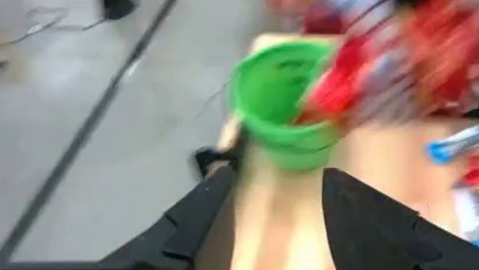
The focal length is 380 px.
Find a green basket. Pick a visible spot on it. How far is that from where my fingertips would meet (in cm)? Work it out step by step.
Where the fingertips would meet: at (280, 184), depth ~ 11.0 cm
Green basket: at (277, 73), depth ~ 56.2 cm
Forward = object depth - fingertip depth = 56.2 - 11.0 = 45.2 cm
Right of the fingertips ~ 3.8 cm
Down from the fingertips ~ -8.4 cm
Straight-line distance = sqrt(forward**2 + right**2 + down**2) = sqrt(45.2**2 + 3.8**2 + (-8.4)**2) = 46.1 cm
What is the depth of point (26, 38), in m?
2.51
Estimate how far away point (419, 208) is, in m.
0.49
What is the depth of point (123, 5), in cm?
248.1
